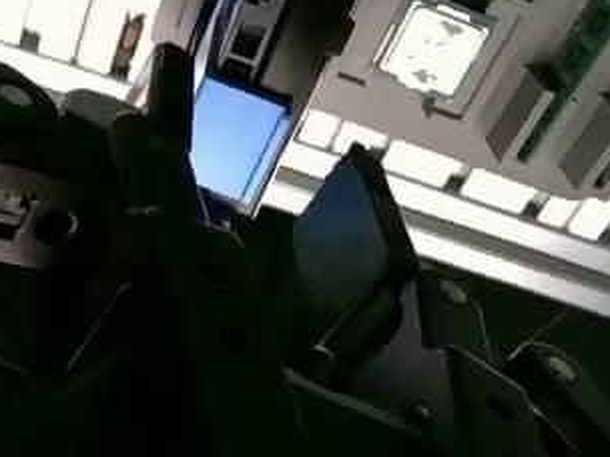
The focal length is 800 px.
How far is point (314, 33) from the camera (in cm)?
16.9
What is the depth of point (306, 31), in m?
0.169
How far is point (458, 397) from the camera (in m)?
0.092
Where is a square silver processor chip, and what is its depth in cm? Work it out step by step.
Location: (434, 45)
Opposite edges: (411, 86), (455, 8)
Size in pixels = sqrt((455 - 411)^2 + (86 - 8)^2) = 90 px
Real size ≈ 3.4 cm
Distance from the camera = focal length * real size / size in pixels = 800 * 3.4 / 90 = 30.2 cm
